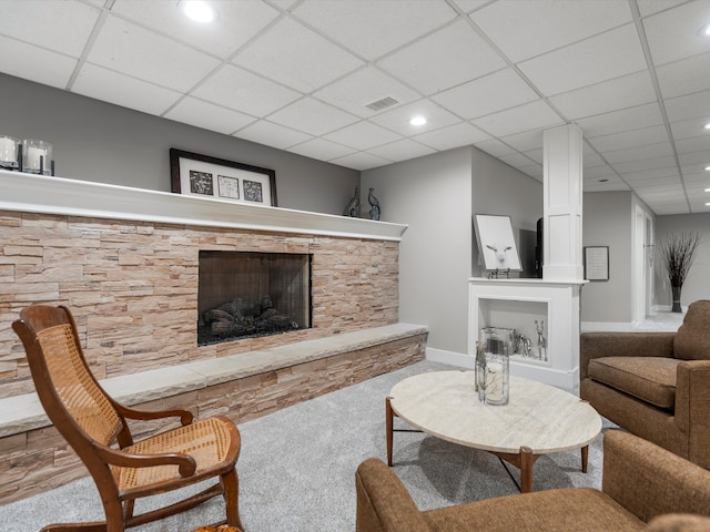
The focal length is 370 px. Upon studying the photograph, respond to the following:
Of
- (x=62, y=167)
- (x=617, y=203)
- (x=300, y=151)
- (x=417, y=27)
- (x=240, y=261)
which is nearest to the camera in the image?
(x=417, y=27)

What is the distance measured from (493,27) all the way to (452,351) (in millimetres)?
3219

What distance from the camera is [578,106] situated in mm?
3076

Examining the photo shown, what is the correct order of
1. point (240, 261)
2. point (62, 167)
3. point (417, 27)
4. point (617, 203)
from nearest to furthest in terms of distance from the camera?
1. point (417, 27)
2. point (62, 167)
3. point (240, 261)
4. point (617, 203)

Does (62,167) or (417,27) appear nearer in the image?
(417,27)

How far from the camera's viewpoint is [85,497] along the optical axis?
1843 mm

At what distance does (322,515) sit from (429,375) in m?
1.10

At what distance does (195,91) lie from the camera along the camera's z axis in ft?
9.09

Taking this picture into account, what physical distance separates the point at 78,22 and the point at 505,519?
2956 millimetres

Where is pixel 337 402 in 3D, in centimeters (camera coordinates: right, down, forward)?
(-14, 115, 309)

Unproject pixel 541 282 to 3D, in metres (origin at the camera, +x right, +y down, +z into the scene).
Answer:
(1.83, 0.16, 3.60)

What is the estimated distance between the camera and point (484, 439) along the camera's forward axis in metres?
1.58

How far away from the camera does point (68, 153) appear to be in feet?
9.09

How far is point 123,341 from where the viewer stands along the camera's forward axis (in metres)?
2.61

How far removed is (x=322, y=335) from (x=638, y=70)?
11.2ft

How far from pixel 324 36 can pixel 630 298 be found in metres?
6.61

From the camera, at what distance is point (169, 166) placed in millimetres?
3303

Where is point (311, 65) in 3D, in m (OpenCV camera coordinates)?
(-0.29, -1.33, 2.44)

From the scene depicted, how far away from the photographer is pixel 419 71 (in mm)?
2510

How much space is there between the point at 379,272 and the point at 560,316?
2.02 meters

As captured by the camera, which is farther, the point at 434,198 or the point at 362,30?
the point at 434,198

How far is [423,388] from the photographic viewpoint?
2201 mm

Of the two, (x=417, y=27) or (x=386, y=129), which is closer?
(x=417, y=27)
